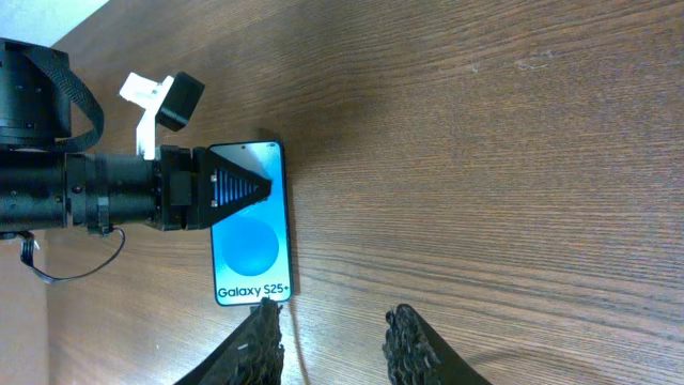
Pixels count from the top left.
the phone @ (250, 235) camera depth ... 339 millimetres
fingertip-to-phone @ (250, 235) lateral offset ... 88 millimetres to the left
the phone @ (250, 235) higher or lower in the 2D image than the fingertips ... higher
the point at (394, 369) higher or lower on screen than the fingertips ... lower
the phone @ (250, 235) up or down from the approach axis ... down
